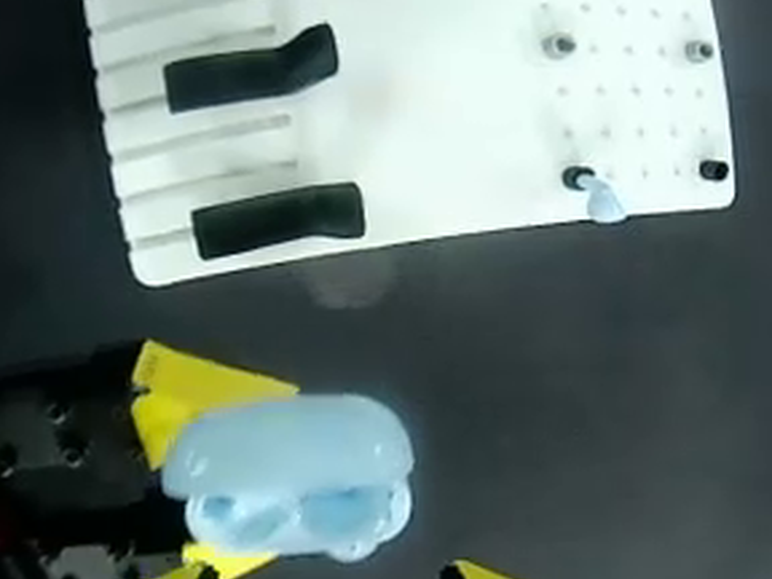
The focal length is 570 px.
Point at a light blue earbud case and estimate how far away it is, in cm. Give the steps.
Location: (309, 481)
Edges: (162, 478), (408, 478)
Size in pixels = 408 - 162 = 246 px
True size: about 4.7 cm
Distance from the camera = focal length * true size / size in pixels = 570 * 4.7 / 246 = 10.9 cm
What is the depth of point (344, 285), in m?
0.250
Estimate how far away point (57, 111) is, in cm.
21.1
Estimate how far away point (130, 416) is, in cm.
11.4
